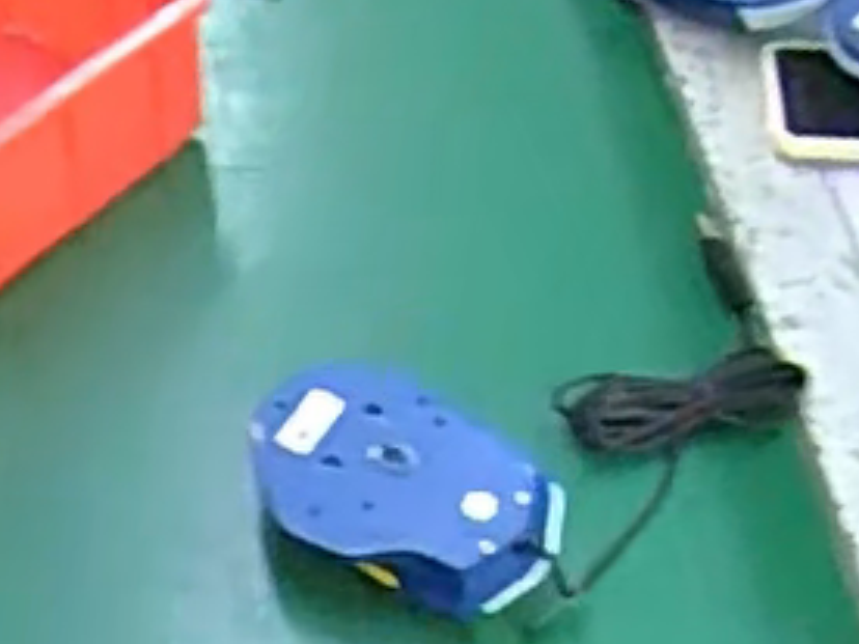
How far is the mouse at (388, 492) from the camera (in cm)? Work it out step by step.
Edges: (254, 412), (552, 574)
Actual size ≈ 12.5 cm
Size in pixels = √((552 − 254)² + (574 − 412)²) = 339 px
Focal length ≈ 1790 px
Depth = focal length × actual size / size in pixels = 1790 × 12.5 / 339 = 66.0 cm
